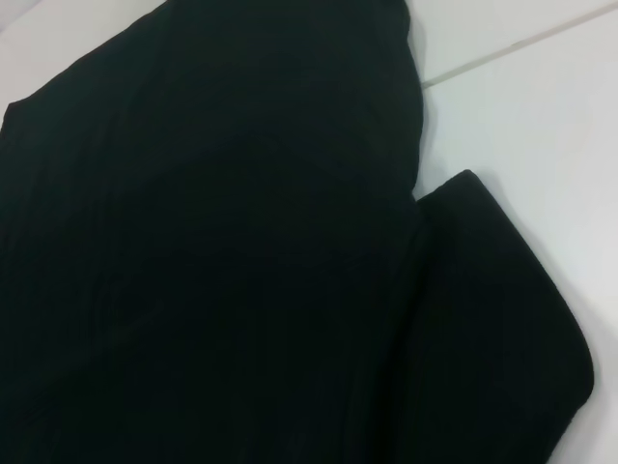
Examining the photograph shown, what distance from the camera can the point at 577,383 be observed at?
0.677ft

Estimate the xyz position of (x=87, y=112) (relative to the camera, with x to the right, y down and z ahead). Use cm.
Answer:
(-22.7, -12.2, 59.0)

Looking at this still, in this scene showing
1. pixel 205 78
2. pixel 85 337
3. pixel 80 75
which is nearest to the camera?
pixel 85 337

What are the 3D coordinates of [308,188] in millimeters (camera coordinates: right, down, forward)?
(-4, -27, 334)

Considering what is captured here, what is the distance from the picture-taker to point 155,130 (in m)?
0.49

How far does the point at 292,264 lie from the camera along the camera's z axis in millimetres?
308

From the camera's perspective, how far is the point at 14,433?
1.177 feet

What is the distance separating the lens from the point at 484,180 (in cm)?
27.5

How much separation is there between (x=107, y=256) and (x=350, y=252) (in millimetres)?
212

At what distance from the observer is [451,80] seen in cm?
32.4

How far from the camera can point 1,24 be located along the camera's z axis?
40.37 inches

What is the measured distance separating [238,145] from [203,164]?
32 millimetres

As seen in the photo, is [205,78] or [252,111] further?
[205,78]

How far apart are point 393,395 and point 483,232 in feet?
0.26

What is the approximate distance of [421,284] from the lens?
0.837 ft

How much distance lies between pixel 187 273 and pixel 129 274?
5.8 centimetres

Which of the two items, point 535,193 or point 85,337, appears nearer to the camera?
point 535,193

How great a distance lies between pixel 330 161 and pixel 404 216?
0.07 metres

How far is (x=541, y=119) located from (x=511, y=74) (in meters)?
0.04

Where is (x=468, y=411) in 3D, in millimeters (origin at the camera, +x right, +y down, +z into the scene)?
(58, 66, 221)

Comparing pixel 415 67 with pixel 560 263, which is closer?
pixel 560 263

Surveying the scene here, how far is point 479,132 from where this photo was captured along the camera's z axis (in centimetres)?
29.2

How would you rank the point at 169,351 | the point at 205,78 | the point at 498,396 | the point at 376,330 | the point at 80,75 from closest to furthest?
1. the point at 498,396
2. the point at 376,330
3. the point at 169,351
4. the point at 205,78
5. the point at 80,75
